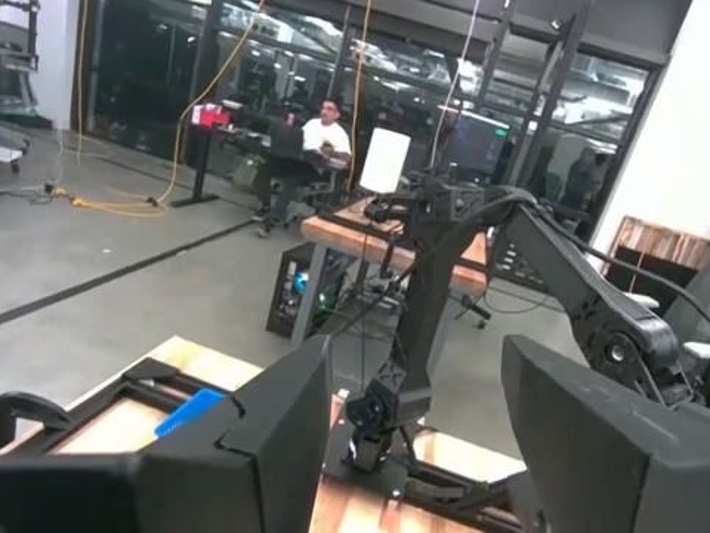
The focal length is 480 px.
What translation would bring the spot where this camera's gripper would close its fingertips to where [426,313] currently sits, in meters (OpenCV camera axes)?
(0.074, 0.038, 0.482)

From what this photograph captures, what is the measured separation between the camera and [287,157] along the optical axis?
14.605 feet

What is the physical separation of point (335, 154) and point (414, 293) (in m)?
3.872

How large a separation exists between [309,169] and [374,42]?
1306mm

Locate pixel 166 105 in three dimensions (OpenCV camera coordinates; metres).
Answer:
(-1.973, -1.687, 5.135)

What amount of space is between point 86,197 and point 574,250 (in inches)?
177.60

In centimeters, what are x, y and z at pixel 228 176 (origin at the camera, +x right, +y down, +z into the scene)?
(-136.9, -97.5, 530.6)

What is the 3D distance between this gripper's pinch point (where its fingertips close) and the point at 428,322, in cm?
49.7

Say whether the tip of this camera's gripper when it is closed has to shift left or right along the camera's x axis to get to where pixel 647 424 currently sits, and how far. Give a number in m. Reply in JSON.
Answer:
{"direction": "right", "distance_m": 0.024}

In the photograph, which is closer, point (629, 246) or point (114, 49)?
point (629, 246)

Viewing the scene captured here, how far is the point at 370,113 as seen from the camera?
4.545m

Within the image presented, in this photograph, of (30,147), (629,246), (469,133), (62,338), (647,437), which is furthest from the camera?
(30,147)

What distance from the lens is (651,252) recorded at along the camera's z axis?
4.263 meters

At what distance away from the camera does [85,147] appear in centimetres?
549.6

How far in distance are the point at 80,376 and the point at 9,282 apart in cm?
97.3

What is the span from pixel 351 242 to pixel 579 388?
6.056 feet

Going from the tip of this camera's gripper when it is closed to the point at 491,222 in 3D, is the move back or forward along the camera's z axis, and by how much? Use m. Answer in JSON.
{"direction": "forward", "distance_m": 0.406}

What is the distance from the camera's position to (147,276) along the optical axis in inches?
123.51

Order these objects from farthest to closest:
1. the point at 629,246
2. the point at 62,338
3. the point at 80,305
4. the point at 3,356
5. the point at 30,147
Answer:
the point at 30,147 > the point at 629,246 > the point at 80,305 > the point at 62,338 > the point at 3,356

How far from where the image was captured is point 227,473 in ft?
0.164

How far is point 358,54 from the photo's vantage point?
4.456 m

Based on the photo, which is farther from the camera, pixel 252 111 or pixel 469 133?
pixel 252 111

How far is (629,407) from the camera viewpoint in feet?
0.222

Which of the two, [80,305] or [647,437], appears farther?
[80,305]

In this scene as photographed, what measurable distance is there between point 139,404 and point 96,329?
1.983 metres

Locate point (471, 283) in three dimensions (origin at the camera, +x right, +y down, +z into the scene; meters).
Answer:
(0.455, 0.067, 1.849)

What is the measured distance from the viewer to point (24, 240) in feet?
10.327
